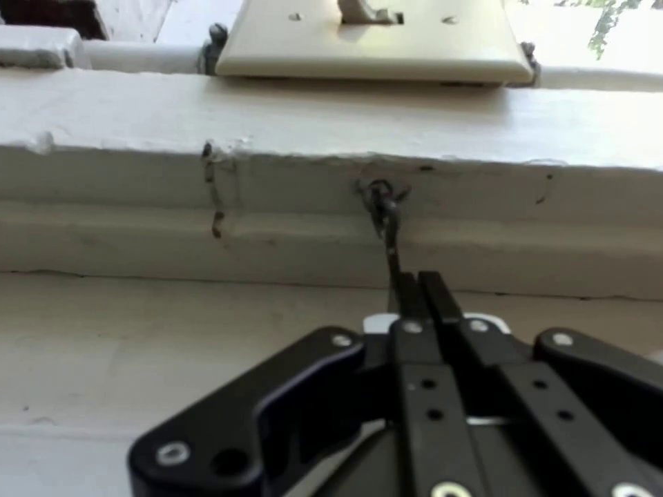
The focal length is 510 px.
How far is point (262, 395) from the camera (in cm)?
10.0
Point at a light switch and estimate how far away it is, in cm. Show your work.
Location: (450, 42)
Edges: (228, 41), (516, 41)
Span in the image = 516 - 228 = 288 px
Actual span ≈ 10.7 cm
Depth = focal length · actual span / span in the image = 510 · 10.7 / 288 = 18.9 cm
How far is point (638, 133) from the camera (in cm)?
17.7
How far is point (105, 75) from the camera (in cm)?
19.0
